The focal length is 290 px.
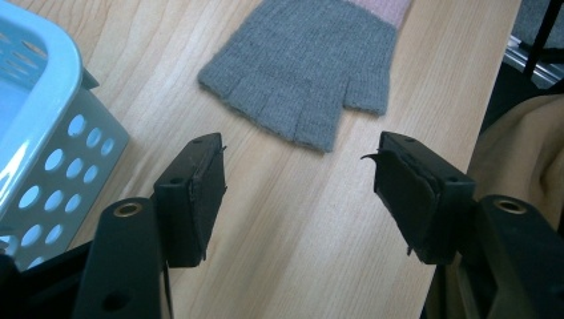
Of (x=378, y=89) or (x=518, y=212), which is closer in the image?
(x=518, y=212)

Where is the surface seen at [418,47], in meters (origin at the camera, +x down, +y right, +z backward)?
(-0.083, 0.101, -0.213)

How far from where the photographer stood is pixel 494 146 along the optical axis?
0.824 ft

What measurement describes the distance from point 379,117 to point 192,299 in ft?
0.519

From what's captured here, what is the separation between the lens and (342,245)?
17.1 cm

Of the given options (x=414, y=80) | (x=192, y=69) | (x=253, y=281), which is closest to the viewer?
(x=253, y=281)

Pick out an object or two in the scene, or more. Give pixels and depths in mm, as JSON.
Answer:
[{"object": "light blue perforated basket", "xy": [40, 80], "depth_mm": 86}]

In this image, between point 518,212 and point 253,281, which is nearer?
point 518,212

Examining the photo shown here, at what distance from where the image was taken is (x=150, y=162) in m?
0.164

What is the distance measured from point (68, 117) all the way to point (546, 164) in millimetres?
316

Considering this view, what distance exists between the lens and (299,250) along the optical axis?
0.545ft

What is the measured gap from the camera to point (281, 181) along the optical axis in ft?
0.569

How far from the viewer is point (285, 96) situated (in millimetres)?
185

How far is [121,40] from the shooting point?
0.178 m

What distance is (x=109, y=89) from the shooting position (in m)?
0.170

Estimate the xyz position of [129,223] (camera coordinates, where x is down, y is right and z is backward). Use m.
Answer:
(0.015, -0.036, -0.068)

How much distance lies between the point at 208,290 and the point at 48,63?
12.4cm

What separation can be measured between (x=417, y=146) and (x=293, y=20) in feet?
0.478
